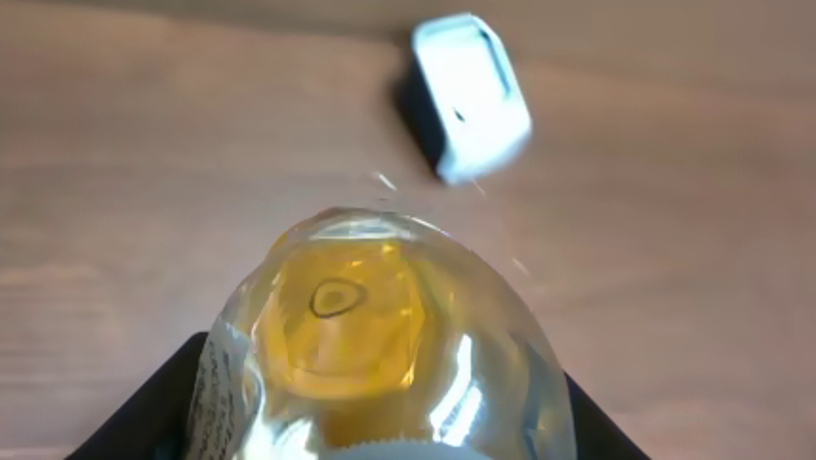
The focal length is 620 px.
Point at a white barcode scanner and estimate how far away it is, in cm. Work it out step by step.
Position in the image: (466, 115)
Endpoints: (405, 118), (513, 74)
Size in pixels = √((513 - 405)² + (118 - 74)²) = 117 px
Actual size ≈ 10.8 cm
Distance from the camera = focal length × actual size / size in pixels = 620 × 10.8 / 117 = 57.2 cm
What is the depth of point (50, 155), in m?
0.495
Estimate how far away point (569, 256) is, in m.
0.576
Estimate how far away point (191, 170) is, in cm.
52.0
